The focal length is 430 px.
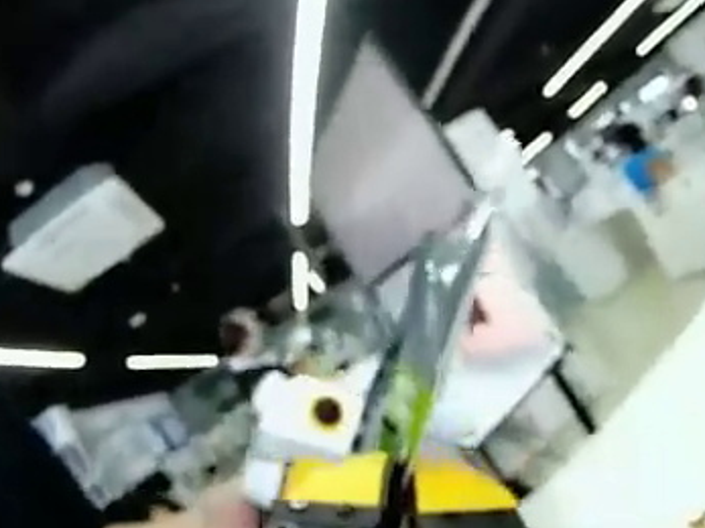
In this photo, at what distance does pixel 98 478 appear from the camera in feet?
13.077

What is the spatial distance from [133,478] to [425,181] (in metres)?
5.267

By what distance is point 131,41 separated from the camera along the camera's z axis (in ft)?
5.859

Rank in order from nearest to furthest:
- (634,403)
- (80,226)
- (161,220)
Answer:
(634,403) → (80,226) → (161,220)

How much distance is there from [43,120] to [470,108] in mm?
4269

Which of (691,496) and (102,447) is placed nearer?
(691,496)

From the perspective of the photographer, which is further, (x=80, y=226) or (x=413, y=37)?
(x=413, y=37)

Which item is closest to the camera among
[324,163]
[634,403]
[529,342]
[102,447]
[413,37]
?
[634,403]

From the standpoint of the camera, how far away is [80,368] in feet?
14.626

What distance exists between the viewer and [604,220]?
10.298 feet

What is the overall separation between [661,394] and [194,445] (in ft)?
17.840

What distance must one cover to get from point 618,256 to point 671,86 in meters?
2.447

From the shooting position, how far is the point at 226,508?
25.5cm

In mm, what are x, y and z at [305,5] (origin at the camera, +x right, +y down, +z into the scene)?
(-258, -1250, 1816)

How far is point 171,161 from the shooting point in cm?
281.3

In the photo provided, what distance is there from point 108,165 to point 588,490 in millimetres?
2647

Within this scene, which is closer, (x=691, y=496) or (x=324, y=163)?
(x=691, y=496)

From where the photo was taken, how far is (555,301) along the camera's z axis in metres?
3.860

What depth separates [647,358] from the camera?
6.305 ft

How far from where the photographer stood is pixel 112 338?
455.3 cm

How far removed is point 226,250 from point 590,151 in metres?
4.170

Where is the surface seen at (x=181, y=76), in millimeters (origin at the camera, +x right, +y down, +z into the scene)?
(-1016, -1077, 2202)

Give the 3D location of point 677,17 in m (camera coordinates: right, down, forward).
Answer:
(3.737, -2.975, 3.380)
